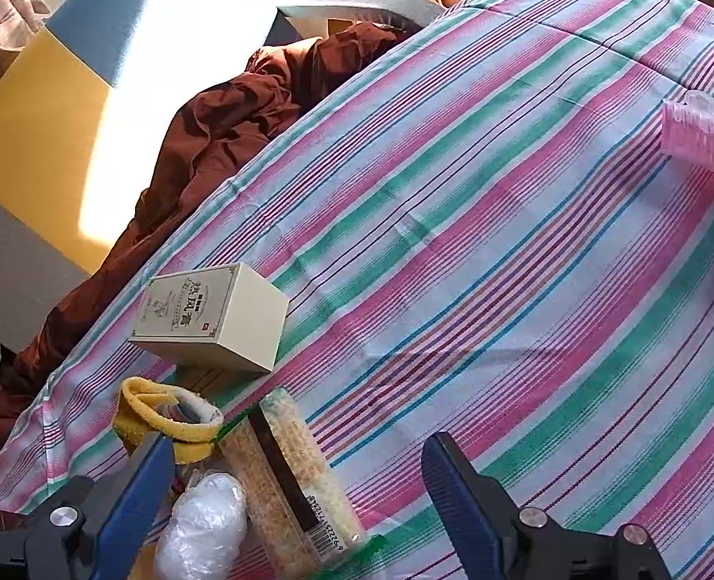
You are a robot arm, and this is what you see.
the point at (x=344, y=495) depth estimate: 6.7 inches
depth reading for the point at (x=428, y=288): 8.5 inches
closest between the point at (x=339, y=93) and the point at (x=152, y=144): the point at (x=339, y=93)
